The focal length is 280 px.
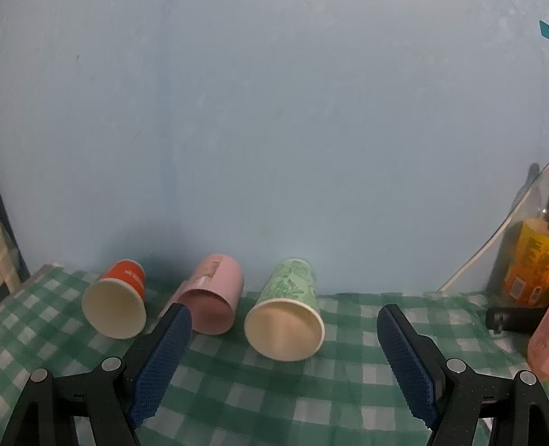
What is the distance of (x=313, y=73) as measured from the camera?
0.984 ft

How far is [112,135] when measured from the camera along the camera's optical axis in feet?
1.164

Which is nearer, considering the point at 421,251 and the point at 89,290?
the point at 89,290

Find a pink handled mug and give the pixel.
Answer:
[213,295]

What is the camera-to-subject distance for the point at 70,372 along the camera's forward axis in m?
0.240

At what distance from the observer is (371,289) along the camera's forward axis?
1.331 ft

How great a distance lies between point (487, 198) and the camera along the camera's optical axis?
1.068 ft

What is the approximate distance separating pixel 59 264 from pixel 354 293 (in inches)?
23.32

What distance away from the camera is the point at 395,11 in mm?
250

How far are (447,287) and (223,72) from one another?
1.495 ft

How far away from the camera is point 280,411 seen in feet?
0.755

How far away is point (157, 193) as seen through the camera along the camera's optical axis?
0.383m

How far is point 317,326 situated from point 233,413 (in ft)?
0.424

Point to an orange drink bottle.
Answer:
(538, 249)

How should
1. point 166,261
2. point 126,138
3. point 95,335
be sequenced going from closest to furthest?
1. point 95,335
2. point 126,138
3. point 166,261

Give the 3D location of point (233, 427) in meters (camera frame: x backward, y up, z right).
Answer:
(-0.212, -0.193, -0.041)

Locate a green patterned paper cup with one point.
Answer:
(287, 314)

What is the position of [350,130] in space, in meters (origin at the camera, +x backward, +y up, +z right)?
(-0.322, 0.115, 0.092)

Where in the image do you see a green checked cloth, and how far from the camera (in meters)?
(296,417), 0.223 meters

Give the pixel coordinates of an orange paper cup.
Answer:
(118, 304)

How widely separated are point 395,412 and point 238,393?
16.5 cm
